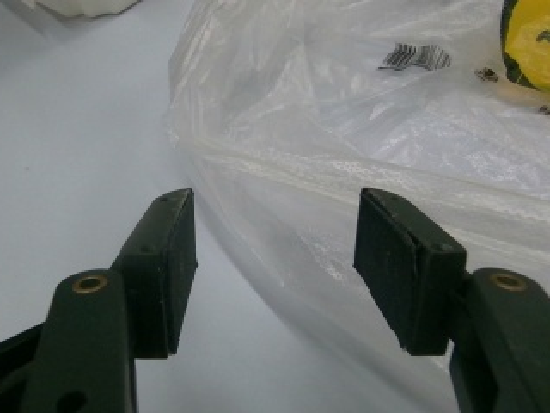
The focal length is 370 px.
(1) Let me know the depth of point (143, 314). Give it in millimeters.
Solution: approx. 73 mm
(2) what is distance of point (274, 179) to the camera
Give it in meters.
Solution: approx. 0.178 m
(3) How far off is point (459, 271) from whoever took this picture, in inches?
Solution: approx. 2.9 in
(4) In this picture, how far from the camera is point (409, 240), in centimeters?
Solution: approx. 7.8 cm
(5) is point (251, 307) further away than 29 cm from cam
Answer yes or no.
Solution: no
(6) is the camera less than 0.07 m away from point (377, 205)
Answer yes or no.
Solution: no
